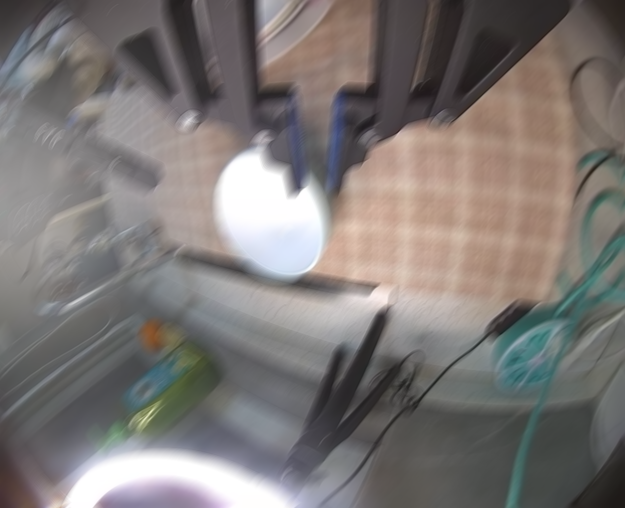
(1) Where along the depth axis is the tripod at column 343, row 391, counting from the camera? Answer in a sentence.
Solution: It's about 7.9in away.
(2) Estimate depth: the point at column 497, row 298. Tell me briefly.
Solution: Maybe 6.8in.
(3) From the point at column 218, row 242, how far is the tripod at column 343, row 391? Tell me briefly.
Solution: About 9.6in apart.
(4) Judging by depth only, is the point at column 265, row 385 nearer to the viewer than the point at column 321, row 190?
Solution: nope
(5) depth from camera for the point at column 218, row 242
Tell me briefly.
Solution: Somewhere near 12.4in.
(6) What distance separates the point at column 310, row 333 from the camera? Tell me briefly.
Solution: Somewhere near 13.8in.
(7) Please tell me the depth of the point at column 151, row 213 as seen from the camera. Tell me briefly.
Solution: Roughly 15.5in from the viewpoint.
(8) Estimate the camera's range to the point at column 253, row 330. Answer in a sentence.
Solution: It's 15.5in away.
